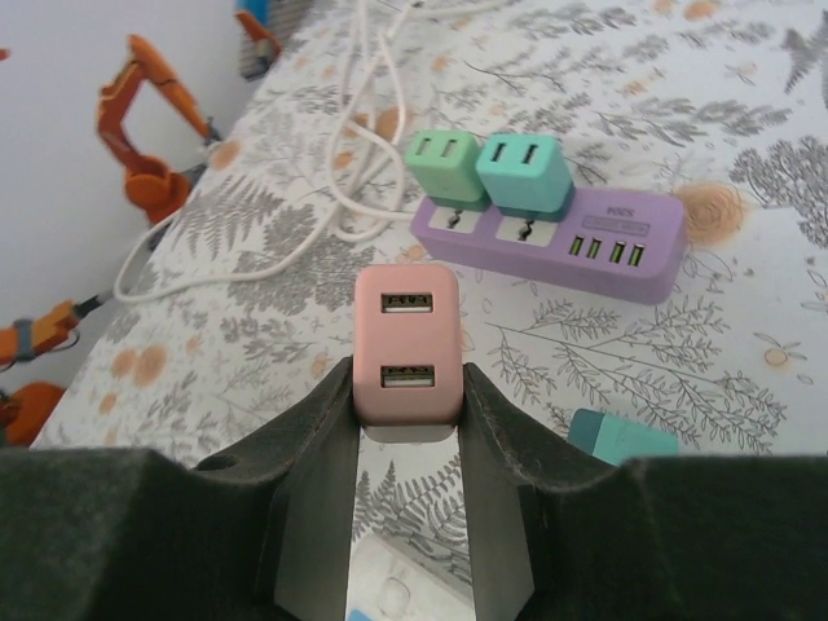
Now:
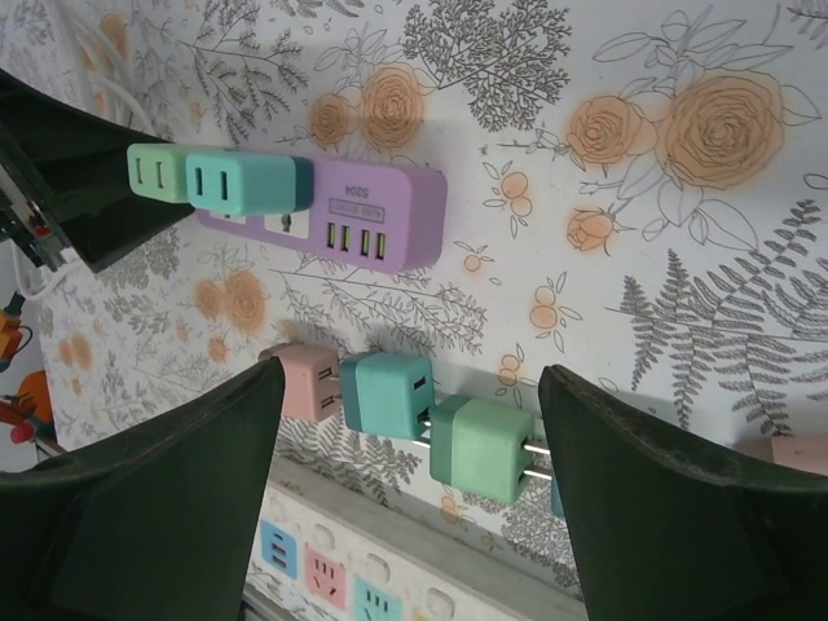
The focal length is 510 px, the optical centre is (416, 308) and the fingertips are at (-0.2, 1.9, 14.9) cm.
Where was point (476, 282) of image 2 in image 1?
[779, 377]
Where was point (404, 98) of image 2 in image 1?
[720, 208]
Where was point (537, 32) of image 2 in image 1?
out of view
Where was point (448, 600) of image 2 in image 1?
out of view
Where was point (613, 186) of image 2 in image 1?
out of view
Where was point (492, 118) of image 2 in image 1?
[825, 238]
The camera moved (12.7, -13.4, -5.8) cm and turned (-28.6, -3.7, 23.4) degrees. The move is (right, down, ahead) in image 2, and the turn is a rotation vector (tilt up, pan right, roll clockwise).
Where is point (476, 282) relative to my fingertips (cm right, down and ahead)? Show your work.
Same point in image 1: (779, 377)
Lens distortion: small
With the camera's turn undone = (779, 377) rotated by (28.6, 3.7, -23.4) degrees = (829, -80)
Shift in y = -80 - 282 = -362 px
Pixels from centre = -80 - 308 = -388 px
Depth = (focal length * move down - pixels from centre * move ahead) / shift = (510 * (-13.4) - (-388) * (-5.8)) / (-362) = (-6834 - 2250.4) / (-362) = -9084.4 / (-362) = 25.1 cm
Right of the camera = (x - centre x) * depth / focal length = (476 - 416) * 25.1 / 510 = 3.0 cm
Down from the camera = (y - centre y) * depth / focal length = (282 - 308) * 25.1 / 510 = -1.3 cm
Offset = (right, down, depth) - fingertips = (3.0, -1.3, 25.1) - (-0.2, 1.9, 14.9) = (3.2, -3.2, 10.2) cm
Is that point where the fingertips would close? no
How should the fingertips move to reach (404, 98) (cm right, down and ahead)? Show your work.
Same point in image 1: (720, 208)
Lens distortion: small
With the camera's turn undone = (720, 208) rotated by (28.6, 3.7, -23.4) degrees = (732, -318)
Shift in y = -318 - 98 = -416 px
Pixels from centre = -318 - 308 = -626 px
Depth = (focal length * move down - pixels from centre * move ahead) / shift = (510 * (-13.4) - (-626) * (-5.8)) / (-416) = (-6834 - 3630.8) / (-416) = -10464.8 / (-416) = 25.2 cm
Right of the camera = (x - centre x) * depth / focal length = (404 - 416) * 25.2 / 510 = -0.6 cm
Down from the camera = (y - centre y) * depth / focal length = (98 - 308) * 25.2 / 510 = -10.4 cm
Offset = (right, down, depth) - fingertips = (-0.6, -10.4, 25.2) - (-0.2, 1.9, 14.9) = (-0.4, -12.3, 10.3) cm
Is that point where the fingertips would close? no
